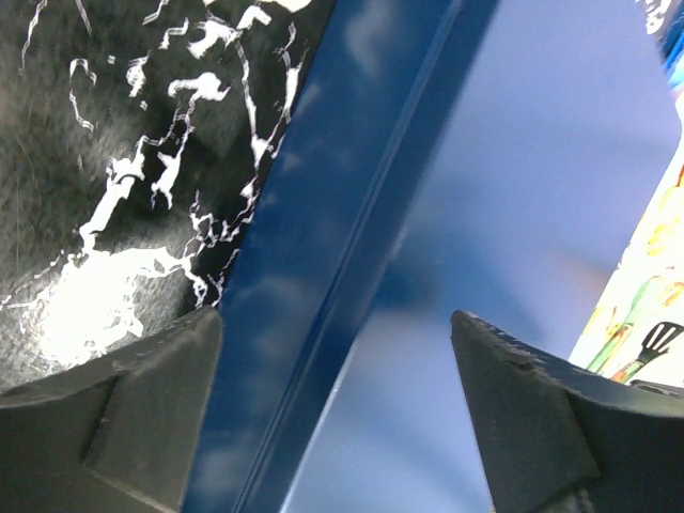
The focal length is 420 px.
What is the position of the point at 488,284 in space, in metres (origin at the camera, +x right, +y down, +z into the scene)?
(0.060, 0.010, 0.171)

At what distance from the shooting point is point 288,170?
186 mm

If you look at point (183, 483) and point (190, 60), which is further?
point (190, 60)

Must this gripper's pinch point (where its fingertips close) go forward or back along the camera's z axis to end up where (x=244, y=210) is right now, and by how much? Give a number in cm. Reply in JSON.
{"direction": "forward", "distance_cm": 4.8}

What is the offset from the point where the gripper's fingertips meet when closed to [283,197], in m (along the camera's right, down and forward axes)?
(-0.024, -0.047, 0.034)

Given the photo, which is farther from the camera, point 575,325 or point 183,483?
point 575,325

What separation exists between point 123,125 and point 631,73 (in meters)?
0.210

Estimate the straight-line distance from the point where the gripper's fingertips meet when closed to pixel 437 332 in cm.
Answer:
4.1

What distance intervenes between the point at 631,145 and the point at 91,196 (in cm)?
24.5

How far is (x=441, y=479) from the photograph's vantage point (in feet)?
0.670

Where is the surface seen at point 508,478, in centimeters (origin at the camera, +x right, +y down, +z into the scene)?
(3.9, 5.2, 9.9)

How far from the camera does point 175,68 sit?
0.160m

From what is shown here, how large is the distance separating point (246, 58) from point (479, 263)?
0.128 metres

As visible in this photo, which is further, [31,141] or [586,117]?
[586,117]

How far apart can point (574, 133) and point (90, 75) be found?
0.602 feet

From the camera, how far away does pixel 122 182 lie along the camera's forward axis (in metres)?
0.163

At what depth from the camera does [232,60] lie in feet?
0.559

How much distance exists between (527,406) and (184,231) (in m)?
0.153

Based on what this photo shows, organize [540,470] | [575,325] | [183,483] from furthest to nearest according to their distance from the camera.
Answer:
1. [575,325]
2. [183,483]
3. [540,470]

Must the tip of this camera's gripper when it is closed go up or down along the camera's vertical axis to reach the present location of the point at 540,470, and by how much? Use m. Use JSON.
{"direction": "down", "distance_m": 0.023}

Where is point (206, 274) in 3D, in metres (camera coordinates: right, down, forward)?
(-0.065, 0.007, 0.198)

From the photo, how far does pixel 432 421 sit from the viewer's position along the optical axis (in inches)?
7.07

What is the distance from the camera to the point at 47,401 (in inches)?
2.47

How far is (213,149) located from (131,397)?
0.122 metres

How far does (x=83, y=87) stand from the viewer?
0.476 feet

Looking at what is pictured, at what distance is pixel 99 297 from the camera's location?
174 millimetres

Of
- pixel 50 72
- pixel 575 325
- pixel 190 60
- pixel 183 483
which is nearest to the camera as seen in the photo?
pixel 183 483
